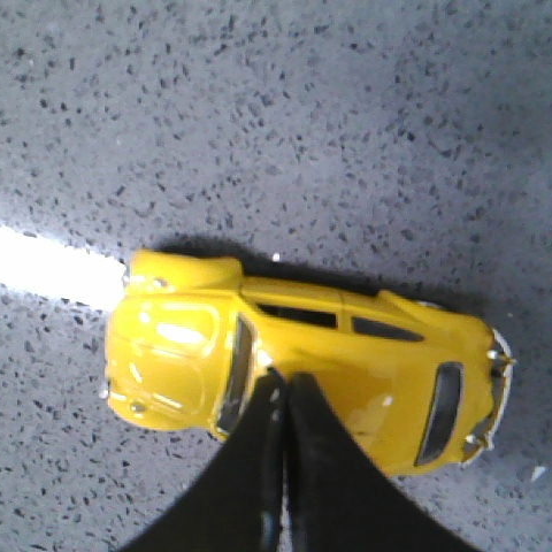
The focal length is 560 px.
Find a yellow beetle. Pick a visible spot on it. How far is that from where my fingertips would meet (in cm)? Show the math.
Where the fingertips would meet: pixel (290, 416), depth ≈ 11.7 cm
Yellow beetle: pixel (414, 374), depth ≈ 13.3 cm
Ahead = object depth − fingertip depth = 13.3 − 11.7 = 1.6 cm
Right of the fingertips ≈ 2.9 cm
Down from the fingertips ≈ -0.6 cm
Straight-line distance = √(ahead² + right² + down²) = √(1.6² + 2.9² + (-0.6)²) = 3.4 cm
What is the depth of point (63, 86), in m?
0.16
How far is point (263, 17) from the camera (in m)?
0.16
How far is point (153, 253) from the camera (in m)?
0.14
